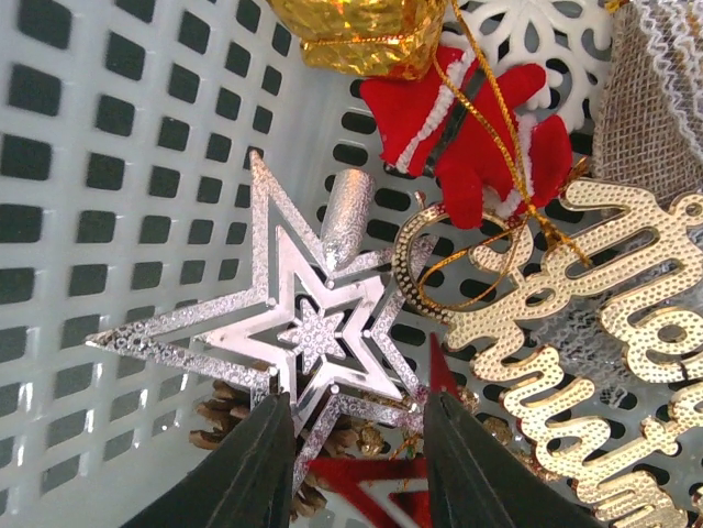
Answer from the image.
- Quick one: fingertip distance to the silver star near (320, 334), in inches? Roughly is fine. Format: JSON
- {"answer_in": 1}
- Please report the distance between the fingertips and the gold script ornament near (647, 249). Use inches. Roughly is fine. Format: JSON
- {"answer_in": 3}
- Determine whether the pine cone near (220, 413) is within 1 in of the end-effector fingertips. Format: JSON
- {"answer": false}
